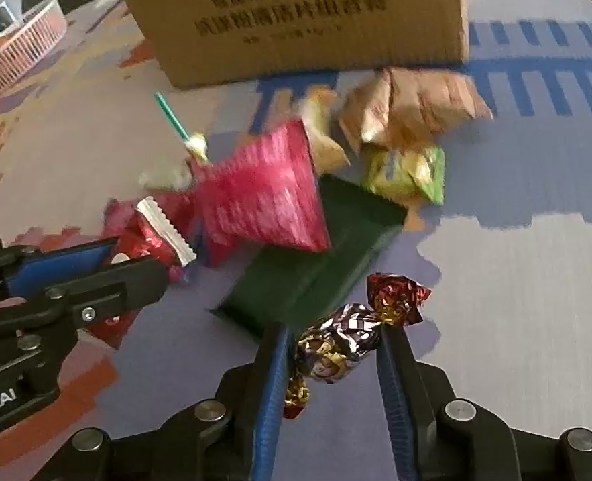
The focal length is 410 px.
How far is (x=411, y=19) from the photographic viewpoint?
215 millimetres

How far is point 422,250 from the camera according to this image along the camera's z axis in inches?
7.01

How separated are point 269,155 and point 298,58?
0.131m

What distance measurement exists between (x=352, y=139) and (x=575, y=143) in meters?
0.122

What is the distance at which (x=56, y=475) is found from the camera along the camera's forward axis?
0.057 meters

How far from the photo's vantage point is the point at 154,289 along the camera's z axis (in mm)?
147

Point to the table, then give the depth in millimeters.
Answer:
[562,296], 144 millimeters

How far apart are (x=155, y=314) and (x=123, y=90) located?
26.5 cm

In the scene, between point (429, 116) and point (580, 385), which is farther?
point (429, 116)

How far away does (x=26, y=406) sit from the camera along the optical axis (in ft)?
0.263

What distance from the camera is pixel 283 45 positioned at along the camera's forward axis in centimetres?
25.7

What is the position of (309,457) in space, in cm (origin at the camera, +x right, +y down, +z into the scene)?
(0.4, 8.3, 14.3)

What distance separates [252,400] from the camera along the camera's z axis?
3.17 inches

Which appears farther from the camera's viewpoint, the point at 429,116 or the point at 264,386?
the point at 429,116

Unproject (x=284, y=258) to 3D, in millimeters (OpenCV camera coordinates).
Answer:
(-5, 8, 182)

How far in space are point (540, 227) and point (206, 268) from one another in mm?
164

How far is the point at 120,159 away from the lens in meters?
0.295

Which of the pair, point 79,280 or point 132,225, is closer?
point 79,280
